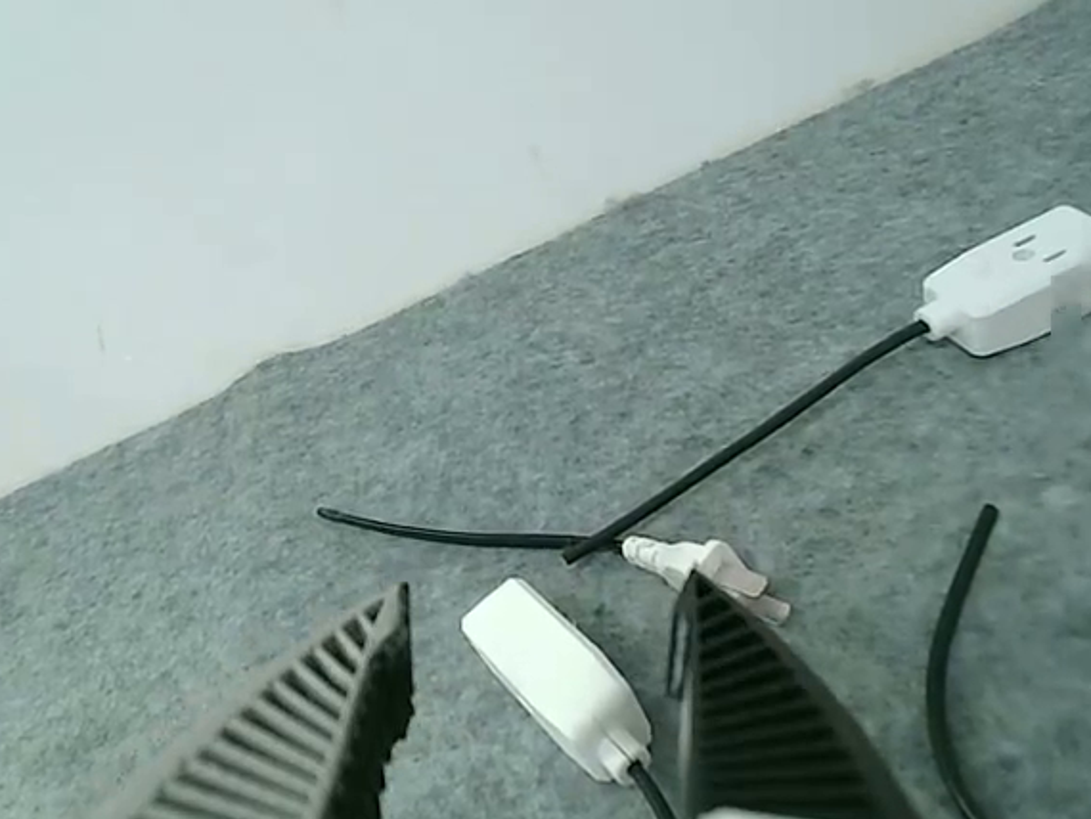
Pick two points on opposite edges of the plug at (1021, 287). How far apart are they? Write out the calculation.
Physical size ≈ 3.3 cm
Opposite edges: (996, 237), (1045, 334)
Apparent size = √((1045 - 996)² + (334 - 237)²) = 109 px
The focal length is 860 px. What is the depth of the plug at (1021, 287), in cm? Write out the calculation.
Depth = focal length × physical size / apparent size = 860 × 3.3 / 109 = 26.0 cm
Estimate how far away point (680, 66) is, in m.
0.385
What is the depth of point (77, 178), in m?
0.372
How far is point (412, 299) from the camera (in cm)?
42.7
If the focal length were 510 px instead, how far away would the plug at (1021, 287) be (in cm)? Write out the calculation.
Depth = focal length × physical size / apparent size = 510 × 3.3 / 109 = 15.4 cm
